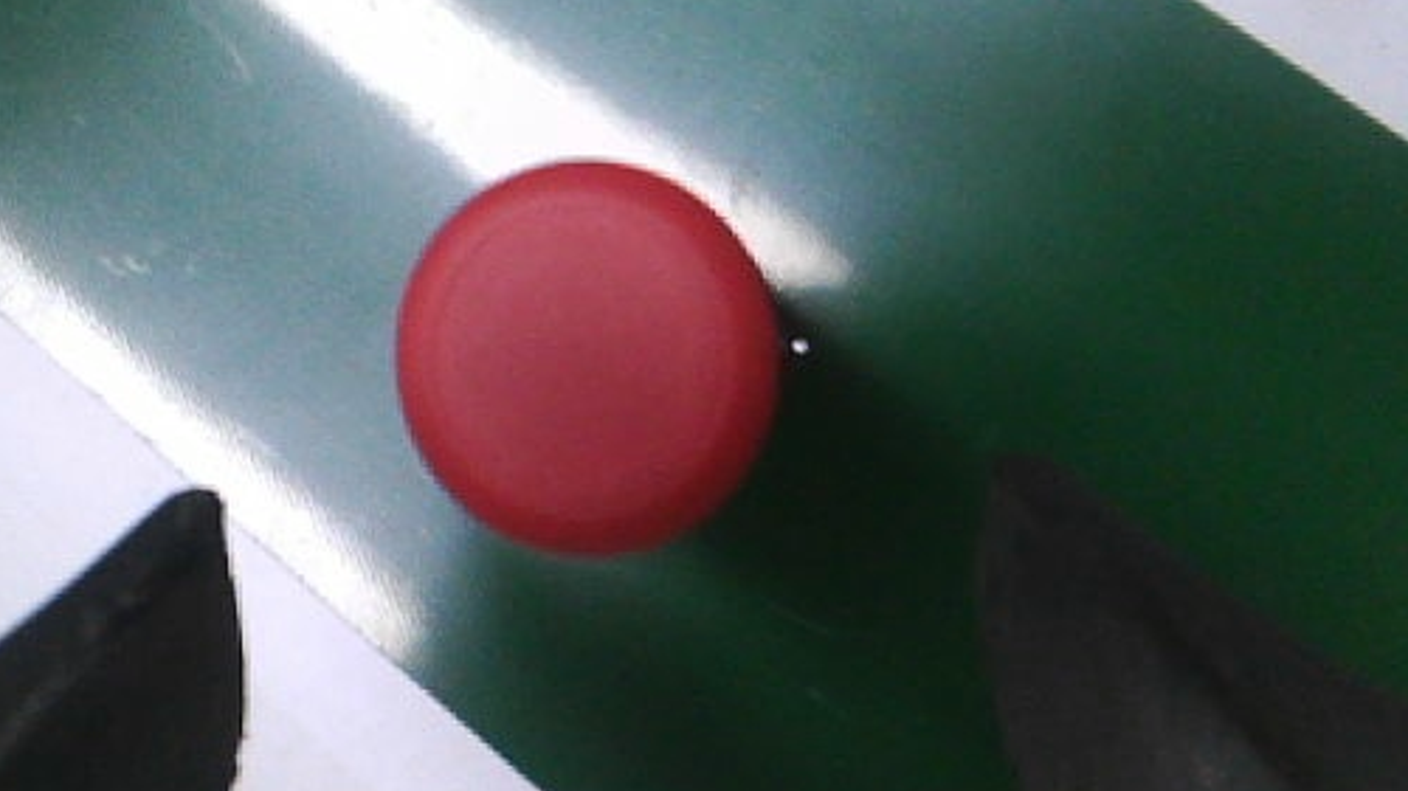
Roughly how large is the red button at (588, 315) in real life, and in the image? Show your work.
Actual size ≈ 3.8 cm
Endpoints: (588, 164), (588, 553)
Apparent size = 553 - 164 = 389 px
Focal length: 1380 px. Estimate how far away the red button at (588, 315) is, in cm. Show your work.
Distance from the camera = focal length * actual size / apparent size = 1380 * 3.8 / 389 = 13.5 cm
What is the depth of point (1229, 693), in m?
0.079
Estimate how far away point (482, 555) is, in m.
0.207
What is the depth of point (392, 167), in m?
0.214
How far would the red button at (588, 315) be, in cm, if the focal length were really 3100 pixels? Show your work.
Distance from the camera = focal length * actual size / apparent size = 3100 * 3.8 / 389 = 30.3 cm
